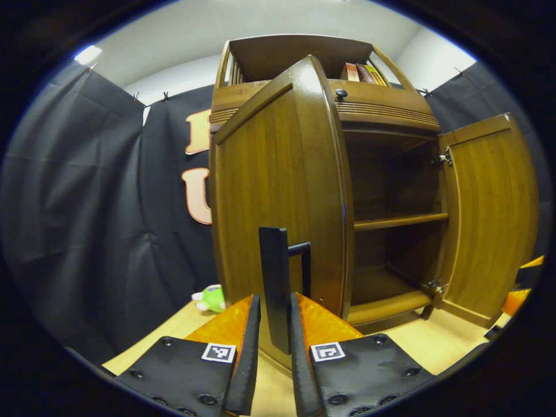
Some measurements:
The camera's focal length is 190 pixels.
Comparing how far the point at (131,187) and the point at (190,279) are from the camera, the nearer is the point at (131,187).
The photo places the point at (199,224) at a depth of 90 cm.
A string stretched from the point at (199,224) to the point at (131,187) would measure 44 cm.
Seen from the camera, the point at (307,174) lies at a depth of 14 cm.
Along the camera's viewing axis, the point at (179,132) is 86 cm out.
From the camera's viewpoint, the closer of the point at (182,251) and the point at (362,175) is the point at (362,175).
